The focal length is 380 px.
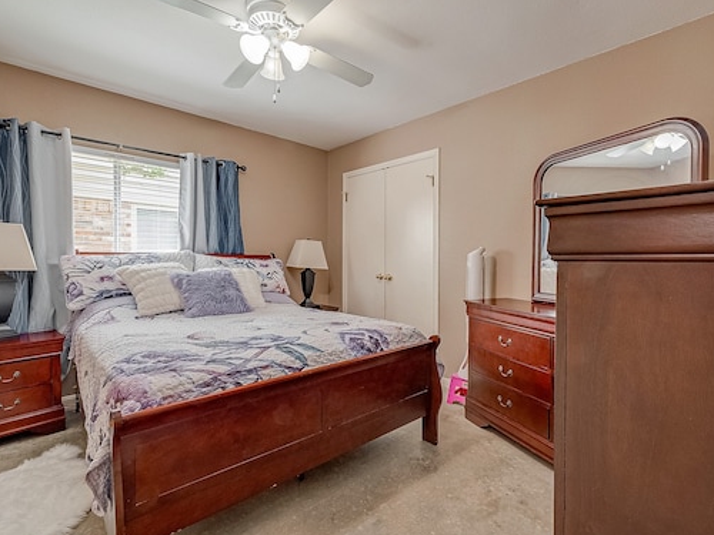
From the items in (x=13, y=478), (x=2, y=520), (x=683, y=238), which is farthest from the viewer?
(x=13, y=478)

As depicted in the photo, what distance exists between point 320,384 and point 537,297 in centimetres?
168

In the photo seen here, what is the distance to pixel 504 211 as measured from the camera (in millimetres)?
2864

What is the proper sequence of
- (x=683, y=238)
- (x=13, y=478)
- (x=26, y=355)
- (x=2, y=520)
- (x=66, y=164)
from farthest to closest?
(x=66, y=164)
(x=26, y=355)
(x=13, y=478)
(x=2, y=520)
(x=683, y=238)

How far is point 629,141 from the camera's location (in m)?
2.18

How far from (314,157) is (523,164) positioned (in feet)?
8.38

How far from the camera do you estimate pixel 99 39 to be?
2.38 m

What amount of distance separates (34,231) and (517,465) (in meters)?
3.46

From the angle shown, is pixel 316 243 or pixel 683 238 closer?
pixel 683 238

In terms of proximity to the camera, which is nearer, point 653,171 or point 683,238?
point 683,238

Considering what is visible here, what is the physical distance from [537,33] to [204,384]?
2.53 metres

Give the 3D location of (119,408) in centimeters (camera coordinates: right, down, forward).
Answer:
(-80, 48, 132)

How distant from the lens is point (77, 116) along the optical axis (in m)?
2.98

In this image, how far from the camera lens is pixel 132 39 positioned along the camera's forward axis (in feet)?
7.77

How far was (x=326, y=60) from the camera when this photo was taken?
6.78 ft

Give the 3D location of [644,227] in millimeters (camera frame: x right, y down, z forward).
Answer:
(365, -50, 459)

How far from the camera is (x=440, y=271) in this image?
339 centimetres

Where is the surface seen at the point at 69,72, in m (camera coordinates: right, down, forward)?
(-2.04, -1.40, 2.80)

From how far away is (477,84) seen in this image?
2.82 meters

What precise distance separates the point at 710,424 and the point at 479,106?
3.08 metres

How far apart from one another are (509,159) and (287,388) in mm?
2318

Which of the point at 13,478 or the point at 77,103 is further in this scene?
the point at 77,103

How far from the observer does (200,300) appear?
8.47 feet
